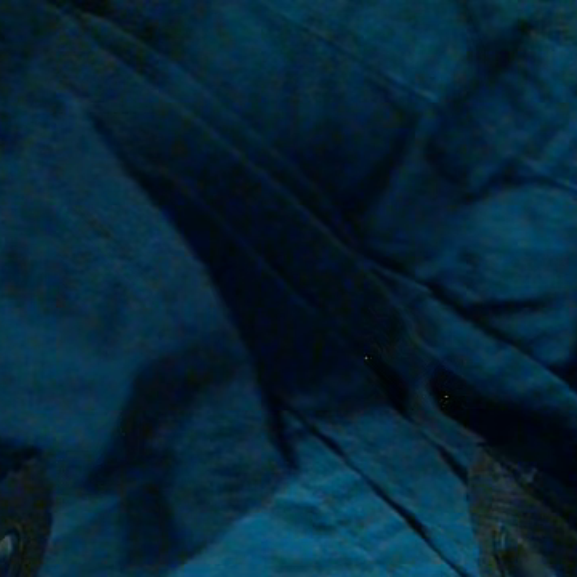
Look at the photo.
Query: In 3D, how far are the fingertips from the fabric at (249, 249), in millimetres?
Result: 52
